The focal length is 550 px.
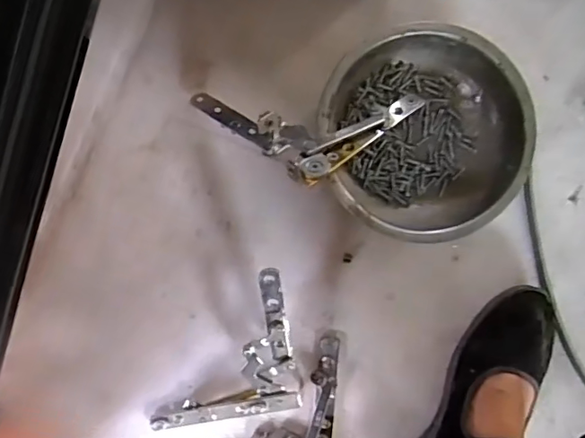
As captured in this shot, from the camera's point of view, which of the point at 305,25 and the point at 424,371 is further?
the point at 424,371

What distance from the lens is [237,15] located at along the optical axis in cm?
50.4

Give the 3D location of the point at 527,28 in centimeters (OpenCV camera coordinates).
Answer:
(22.1, -17.9, 52.2)

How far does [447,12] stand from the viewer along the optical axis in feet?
1.68

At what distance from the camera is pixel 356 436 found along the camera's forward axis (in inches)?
22.23

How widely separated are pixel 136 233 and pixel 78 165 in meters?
0.08

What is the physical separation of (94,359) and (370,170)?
1.020 feet

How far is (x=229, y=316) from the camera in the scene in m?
0.53

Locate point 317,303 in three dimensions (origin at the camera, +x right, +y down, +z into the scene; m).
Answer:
(0.024, 0.082, 0.538)

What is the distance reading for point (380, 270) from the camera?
1.755 feet

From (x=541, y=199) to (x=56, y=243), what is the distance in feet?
1.54

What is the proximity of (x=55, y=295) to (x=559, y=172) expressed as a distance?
0.50 meters

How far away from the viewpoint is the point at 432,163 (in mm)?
521

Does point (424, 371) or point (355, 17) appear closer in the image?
point (355, 17)

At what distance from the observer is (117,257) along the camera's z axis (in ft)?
1.72

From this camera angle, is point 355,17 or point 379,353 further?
point 379,353

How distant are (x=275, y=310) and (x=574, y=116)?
339 millimetres

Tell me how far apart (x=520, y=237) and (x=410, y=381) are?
0.18 metres

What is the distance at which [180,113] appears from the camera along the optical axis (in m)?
0.51

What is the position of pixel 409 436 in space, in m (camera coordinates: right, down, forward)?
(0.119, 0.221, 0.564)

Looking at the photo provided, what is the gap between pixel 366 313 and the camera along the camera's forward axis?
54.3 cm
